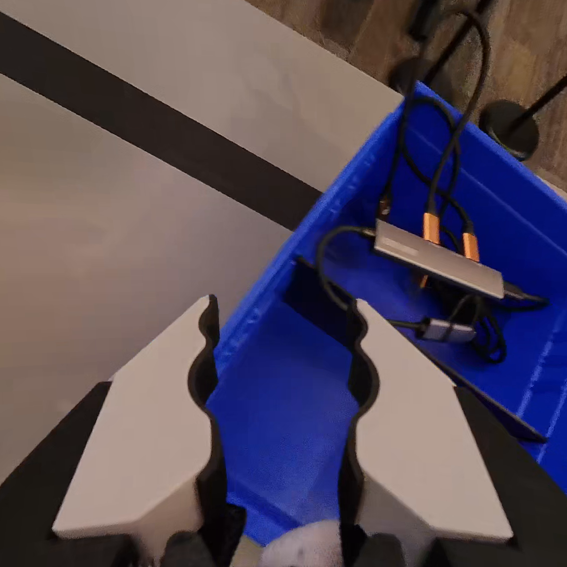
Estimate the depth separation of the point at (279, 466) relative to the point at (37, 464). 7.7in
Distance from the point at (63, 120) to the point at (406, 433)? 13.6in
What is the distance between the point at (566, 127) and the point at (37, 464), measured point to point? 80.3in
